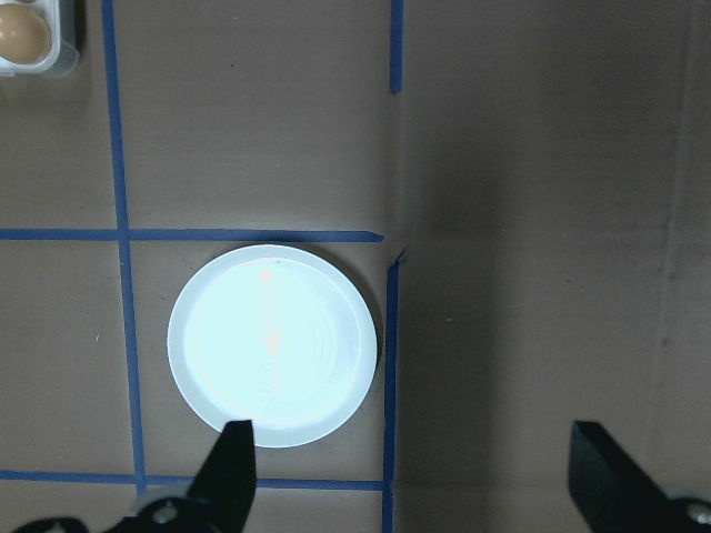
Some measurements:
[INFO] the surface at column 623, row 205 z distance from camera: 43 cm
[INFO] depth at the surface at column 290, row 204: 44 cm
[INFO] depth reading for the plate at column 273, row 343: 46 cm
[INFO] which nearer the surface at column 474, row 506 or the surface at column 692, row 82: the surface at column 692, row 82
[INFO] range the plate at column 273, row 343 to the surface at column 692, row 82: 41 cm
